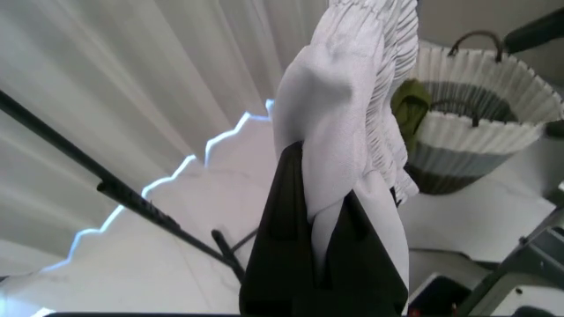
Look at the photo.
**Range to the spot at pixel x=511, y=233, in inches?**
The depth is 39.6 in.

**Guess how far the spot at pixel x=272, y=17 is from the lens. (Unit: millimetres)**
Roughly 1280 mm from the viewpoint.

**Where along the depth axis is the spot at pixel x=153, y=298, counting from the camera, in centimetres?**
Approximately 118.8 cm.

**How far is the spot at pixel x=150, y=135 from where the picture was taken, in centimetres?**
Around 130.2 cm.

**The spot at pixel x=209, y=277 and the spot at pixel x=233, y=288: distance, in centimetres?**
About 11.8 cm, straight-line.

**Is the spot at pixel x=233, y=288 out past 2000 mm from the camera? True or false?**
False.

